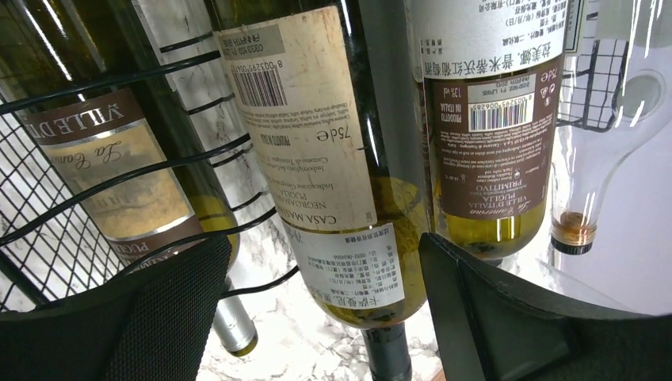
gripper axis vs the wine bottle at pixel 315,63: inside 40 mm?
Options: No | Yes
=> No
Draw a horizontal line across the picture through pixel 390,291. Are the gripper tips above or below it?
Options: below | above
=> above
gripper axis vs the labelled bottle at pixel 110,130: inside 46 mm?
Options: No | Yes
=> No
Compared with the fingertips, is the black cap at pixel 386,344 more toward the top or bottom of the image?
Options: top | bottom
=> bottom
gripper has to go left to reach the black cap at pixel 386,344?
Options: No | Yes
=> No
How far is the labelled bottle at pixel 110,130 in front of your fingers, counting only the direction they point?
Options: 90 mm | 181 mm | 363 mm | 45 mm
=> 45 mm
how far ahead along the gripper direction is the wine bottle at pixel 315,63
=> 15 mm.
